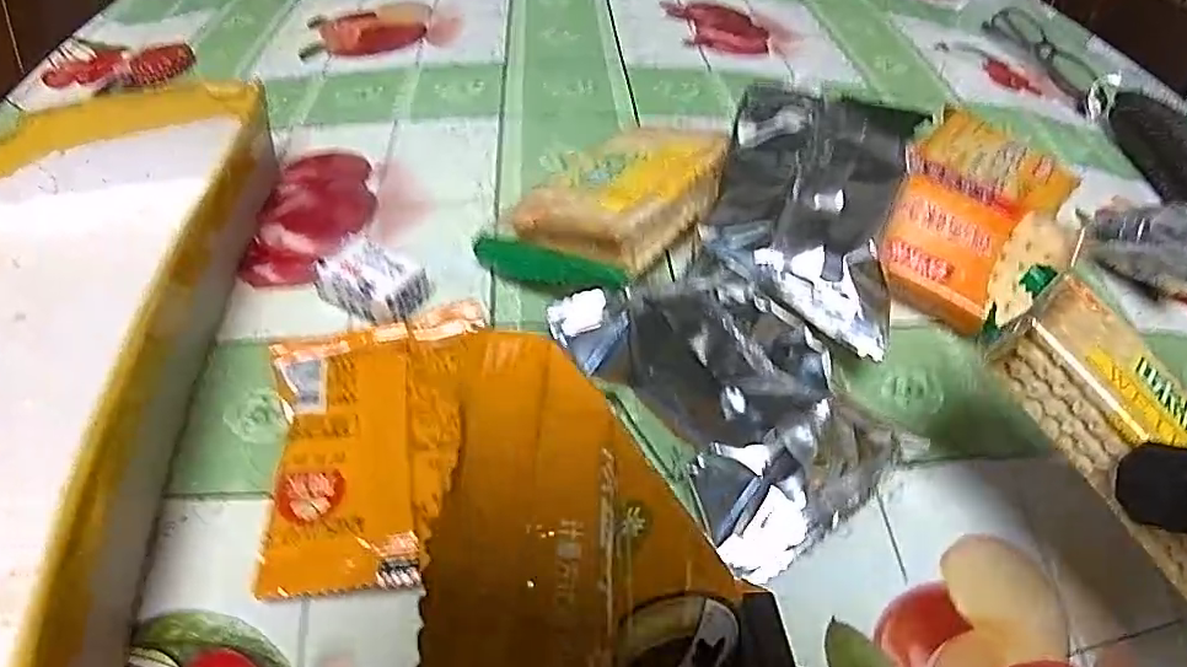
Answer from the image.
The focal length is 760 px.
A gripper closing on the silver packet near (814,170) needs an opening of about 0.054 meters.
